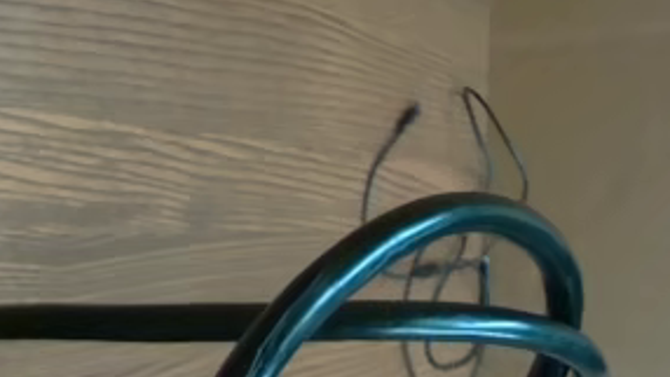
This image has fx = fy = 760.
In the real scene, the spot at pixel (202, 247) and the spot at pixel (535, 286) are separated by 0.538 m, point to point.
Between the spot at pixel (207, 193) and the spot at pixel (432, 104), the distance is 0.379 m.
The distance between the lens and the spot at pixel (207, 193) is 0.560 m.
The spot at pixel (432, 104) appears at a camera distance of 0.869 m.
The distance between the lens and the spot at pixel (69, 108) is 0.449 m.
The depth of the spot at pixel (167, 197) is 0.525 m.
